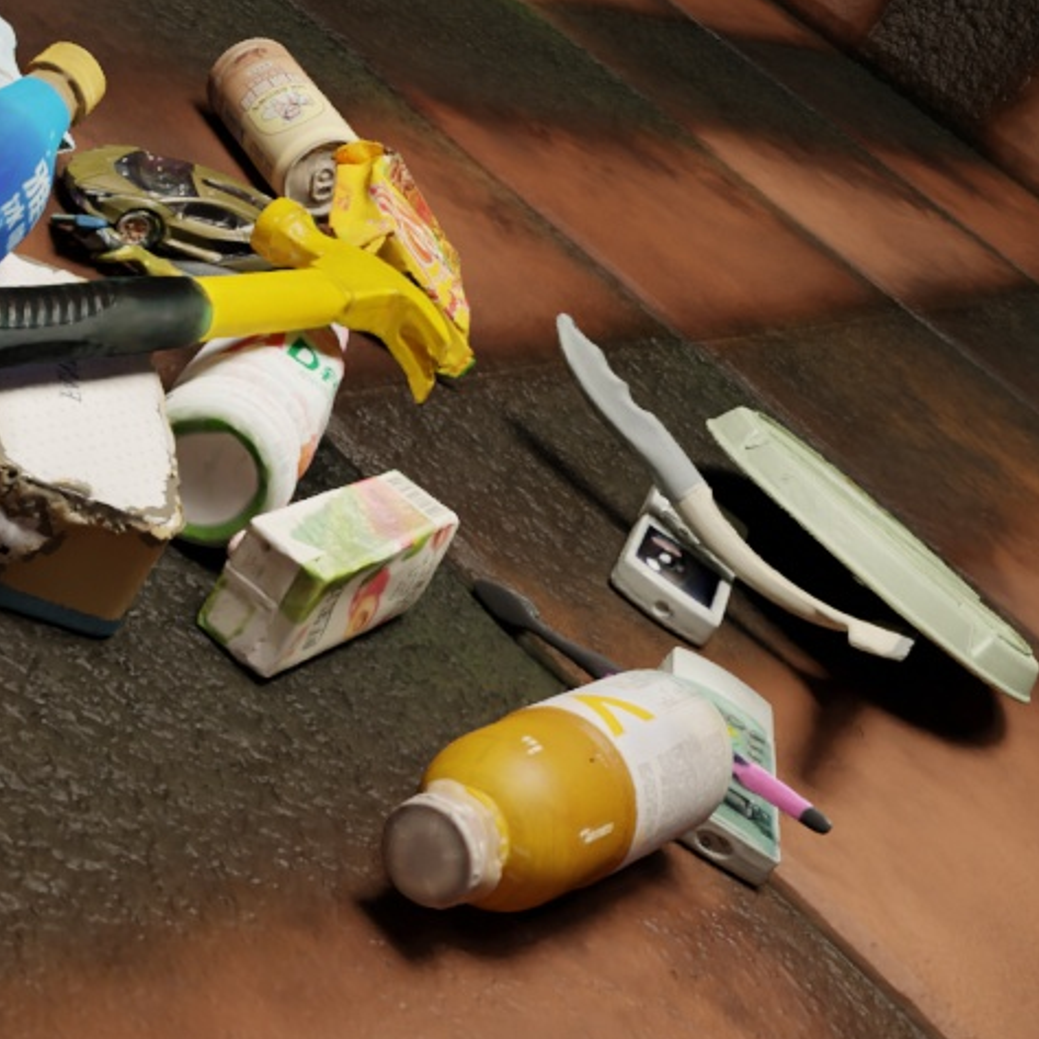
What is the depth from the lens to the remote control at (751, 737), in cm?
88.8
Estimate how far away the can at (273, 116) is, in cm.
121.2
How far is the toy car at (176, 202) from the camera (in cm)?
105.6
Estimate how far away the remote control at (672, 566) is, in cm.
105.4
